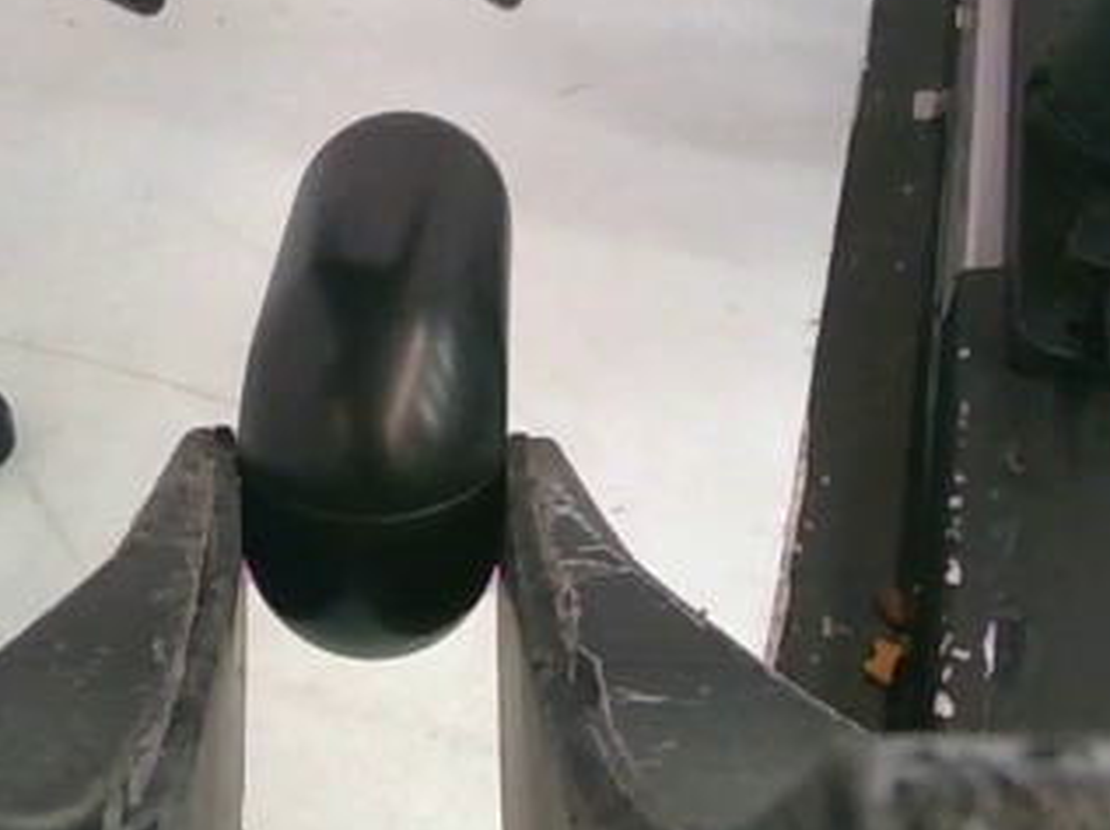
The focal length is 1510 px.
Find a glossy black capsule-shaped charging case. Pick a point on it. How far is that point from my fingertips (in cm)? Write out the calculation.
Where the fingertips would meet: at (395, 463), depth ≈ 14.9 cm
Glossy black capsule-shaped charging case: at (379, 358), depth ≈ 13.2 cm
Ahead = object depth - fingertip depth = 13.2 - 14.9 = -1.7 cm
Right of the fingertips ≈ -0.1 cm
Down from the fingertips ≈ -1.1 cm
Distance = √(ahead² + right² + down²) = √((-1.7)² + (-0.1)² + (-1.1)²) = 2.0 cm
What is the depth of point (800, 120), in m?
0.436
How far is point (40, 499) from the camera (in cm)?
32.5
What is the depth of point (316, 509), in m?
0.126
